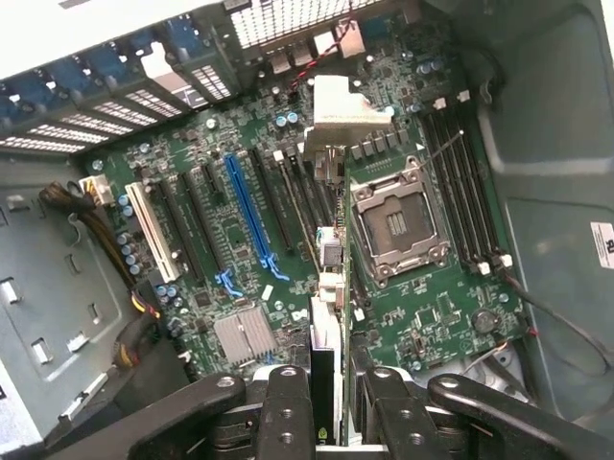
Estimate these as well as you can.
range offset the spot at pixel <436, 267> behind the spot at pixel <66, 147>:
0.060 m.
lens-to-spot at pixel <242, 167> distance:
0.315 m.
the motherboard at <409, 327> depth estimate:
0.344 m.
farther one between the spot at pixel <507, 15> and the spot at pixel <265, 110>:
The spot at pixel <265, 110>.
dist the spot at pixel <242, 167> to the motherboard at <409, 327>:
0.206 m.
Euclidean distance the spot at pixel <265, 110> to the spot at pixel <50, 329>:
0.216 m.
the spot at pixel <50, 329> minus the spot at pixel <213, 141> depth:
-0.089 m.
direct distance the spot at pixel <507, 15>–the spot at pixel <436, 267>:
0.197 m.
